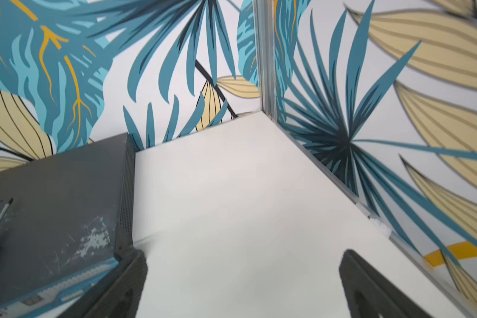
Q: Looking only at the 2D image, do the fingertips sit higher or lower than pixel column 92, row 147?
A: lower
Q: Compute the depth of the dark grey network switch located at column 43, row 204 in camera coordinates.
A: around 0.320 m
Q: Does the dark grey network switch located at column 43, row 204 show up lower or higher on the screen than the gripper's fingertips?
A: higher
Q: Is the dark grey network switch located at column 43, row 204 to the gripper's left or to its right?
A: left
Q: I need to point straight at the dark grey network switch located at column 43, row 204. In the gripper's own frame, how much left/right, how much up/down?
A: 0.318 m to the left, 0.134 m down
